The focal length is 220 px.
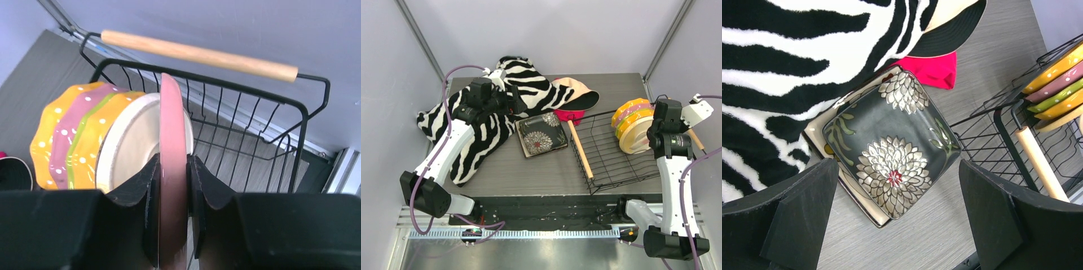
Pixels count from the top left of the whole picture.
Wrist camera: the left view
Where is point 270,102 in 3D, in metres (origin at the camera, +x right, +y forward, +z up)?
(0.139, 0.340, 0.051)

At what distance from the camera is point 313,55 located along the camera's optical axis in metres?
0.250

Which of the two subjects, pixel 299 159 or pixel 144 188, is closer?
pixel 144 188

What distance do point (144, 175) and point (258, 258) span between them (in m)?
0.077

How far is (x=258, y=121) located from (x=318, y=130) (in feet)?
0.342

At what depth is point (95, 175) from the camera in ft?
0.838

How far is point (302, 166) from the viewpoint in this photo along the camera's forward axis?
400 millimetres

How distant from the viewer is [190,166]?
4.73 inches

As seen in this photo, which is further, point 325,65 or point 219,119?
point 219,119

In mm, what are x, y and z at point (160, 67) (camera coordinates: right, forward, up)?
(-30, 324, 99)

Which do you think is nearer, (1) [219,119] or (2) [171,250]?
(2) [171,250]

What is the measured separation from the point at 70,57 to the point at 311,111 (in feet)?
1.771

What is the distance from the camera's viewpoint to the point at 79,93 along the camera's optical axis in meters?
0.291

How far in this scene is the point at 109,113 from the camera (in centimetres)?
26.9

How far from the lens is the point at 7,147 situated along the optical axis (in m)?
0.501

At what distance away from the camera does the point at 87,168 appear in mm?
254

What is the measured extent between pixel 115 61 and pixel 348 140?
0.405 m
